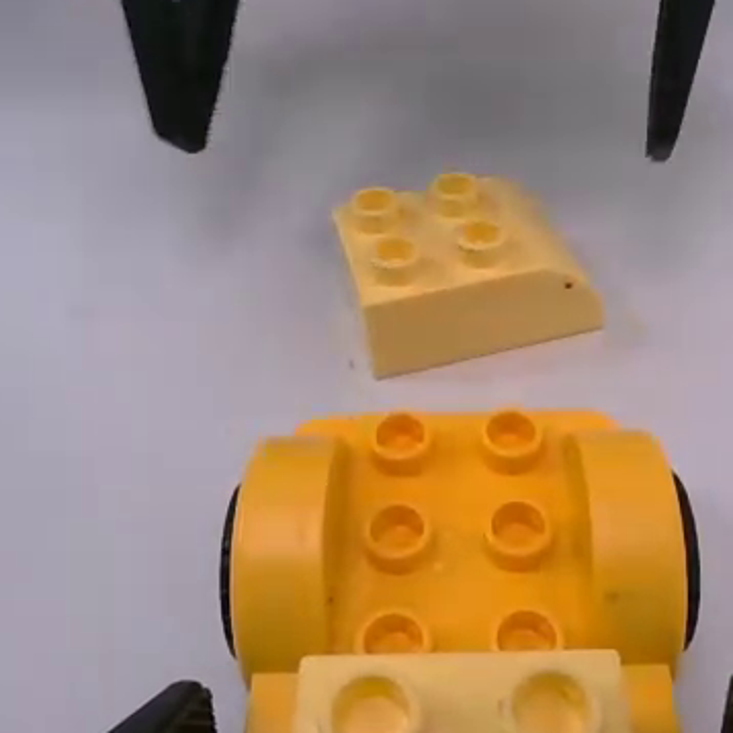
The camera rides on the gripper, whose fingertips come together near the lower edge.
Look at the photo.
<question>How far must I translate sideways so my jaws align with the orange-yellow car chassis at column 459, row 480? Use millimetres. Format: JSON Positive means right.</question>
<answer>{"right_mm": -1}</answer>
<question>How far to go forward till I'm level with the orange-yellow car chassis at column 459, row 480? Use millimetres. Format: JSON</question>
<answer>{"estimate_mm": 27}</answer>
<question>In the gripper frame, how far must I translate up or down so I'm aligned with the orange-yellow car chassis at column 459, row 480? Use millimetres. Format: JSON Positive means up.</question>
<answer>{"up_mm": 18}</answer>
